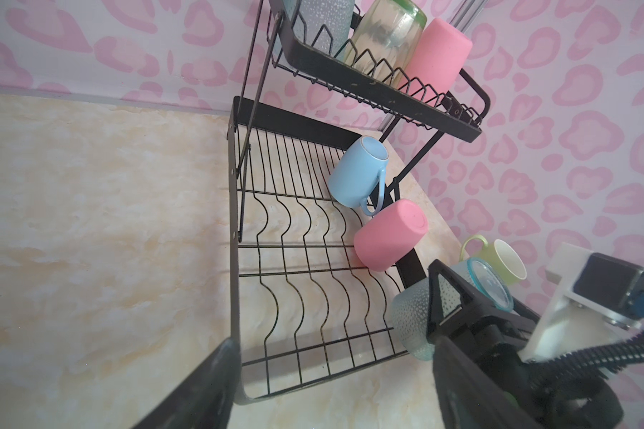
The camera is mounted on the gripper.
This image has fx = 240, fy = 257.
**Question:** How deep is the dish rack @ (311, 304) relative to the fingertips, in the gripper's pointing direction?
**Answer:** ~17.3cm

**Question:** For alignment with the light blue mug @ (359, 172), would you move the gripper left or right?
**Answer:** right

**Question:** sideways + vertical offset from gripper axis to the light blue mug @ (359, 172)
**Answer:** 3.9cm right and 3.5cm down

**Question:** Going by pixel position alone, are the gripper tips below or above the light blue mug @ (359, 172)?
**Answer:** below

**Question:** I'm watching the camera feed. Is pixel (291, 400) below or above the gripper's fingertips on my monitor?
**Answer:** below

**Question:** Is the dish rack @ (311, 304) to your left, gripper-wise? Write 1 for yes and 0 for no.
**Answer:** 1

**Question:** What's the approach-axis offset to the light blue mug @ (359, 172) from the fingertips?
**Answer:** ~32.8cm

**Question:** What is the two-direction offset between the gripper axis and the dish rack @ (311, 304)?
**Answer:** 3.2cm left and 15.8cm down

